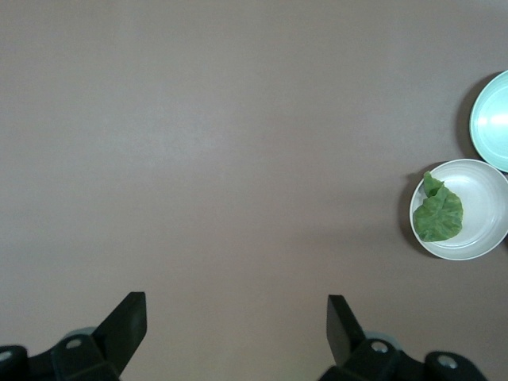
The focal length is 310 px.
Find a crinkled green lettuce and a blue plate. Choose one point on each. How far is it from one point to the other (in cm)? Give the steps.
Crinkled green lettuce: pixel (438, 217), depth ≈ 60.1 cm
Blue plate: pixel (489, 114), depth ≈ 58.0 cm
Offset across the image ≈ 21.5 cm
Depth offset = 60.1 − 58.0 = 2.1 cm
Total distance = √(offset across the image² + depth offset²) = √(21.5² + 2.1²) = 21.6 cm
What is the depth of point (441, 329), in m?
0.64
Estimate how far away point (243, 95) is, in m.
0.60
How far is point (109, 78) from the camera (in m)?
0.61
